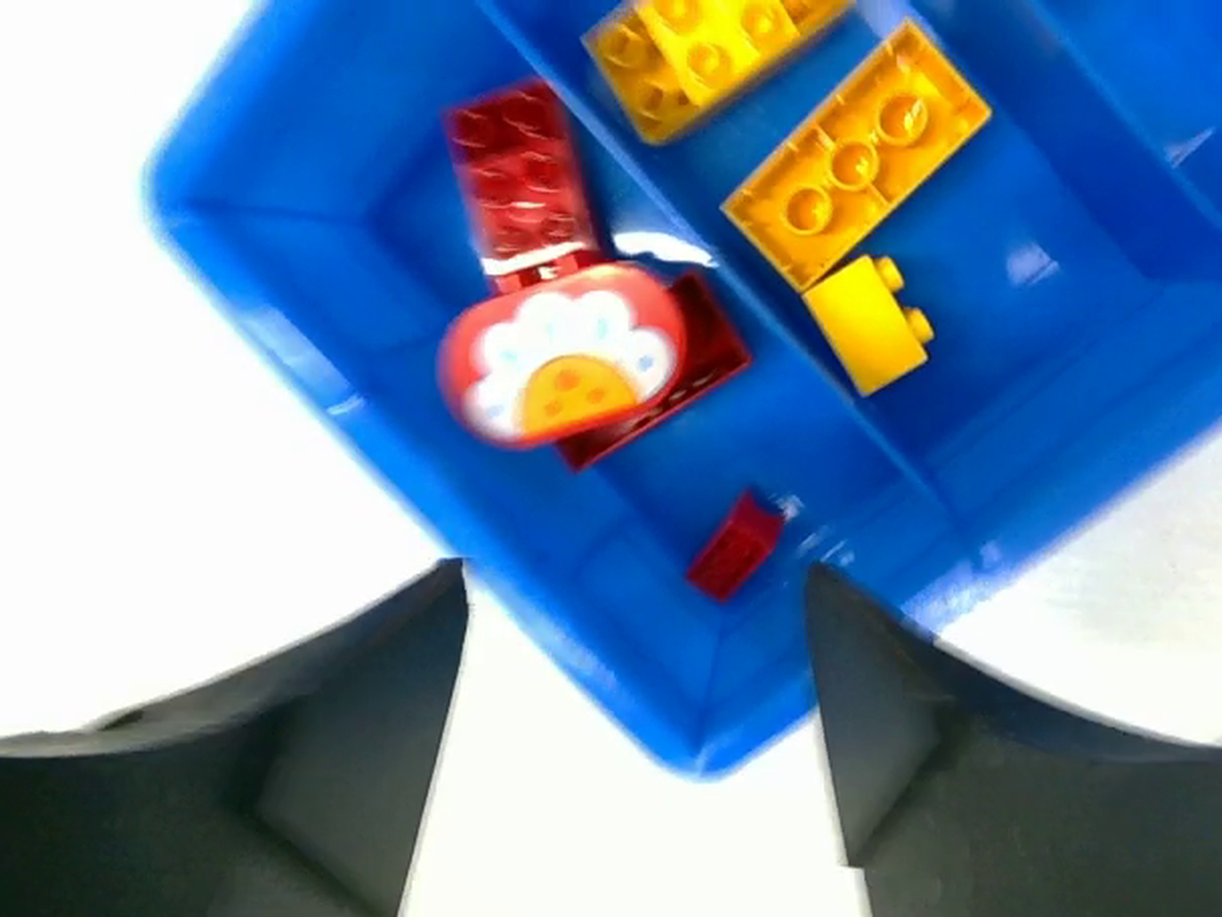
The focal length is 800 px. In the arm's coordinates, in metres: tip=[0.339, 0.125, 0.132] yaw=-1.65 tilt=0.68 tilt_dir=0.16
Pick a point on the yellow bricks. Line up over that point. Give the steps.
Yellow bricks: at (859, 152)
Spot straight below the gripper: (712, 466)
Error right in the image ≈ 0.041 m
Error up in the image ≈ 0.090 m
Image right, in the arm's axes = (cos(yaw), sin(yaw)) = (cos(-1.65), sin(-1.65)) = (-0.079, -0.997)
Image up, in the arm's axes = (-sin(yaw), cos(yaw)) = (0.997, -0.079)
Move = error right · image right + error up · image up = 0.041 · (-0.079, -0.997) + 0.090 · (0.997, -0.079) = (0.086, -0.048) m
Goal = tip + move = (0.339, 0.125) + (0.086, -0.048) = (0.425, 0.077) m
Length of the move = √(0.086² + (-0.048)²) = 0.098 m
Lined up before the move (within 0.02 m)? 0.098 ≥ 0.02, so no
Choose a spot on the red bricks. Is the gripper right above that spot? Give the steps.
Red bricks: at (522, 172)
Spot straight below the gripper: (712, 466)
Error right in the image ≈ -0.051 m
Error up in the image ≈ 0.086 m
Image right, in the arm's axes = (cos(yaw), sin(yaw)) = (cos(-1.65), sin(-1.65)) = (-0.079, -0.997)
Image up, in the arm's axes = (-sin(yaw), cos(yaw)) = (0.997, -0.079)
Move = error right · image right + error up · image up = -0.051 · (-0.079, -0.997) + 0.086 · (0.997, -0.079) = (0.090, 0.044) m
Goal = tip + move = (0.339, 0.125) + (0.090, 0.044) = (0.429, 0.169) m
Length of the move = √(0.090² + 0.044²) = 0.100 m
Lined up (within 0.02 m)? 0.100 ≥ 0.02, so no
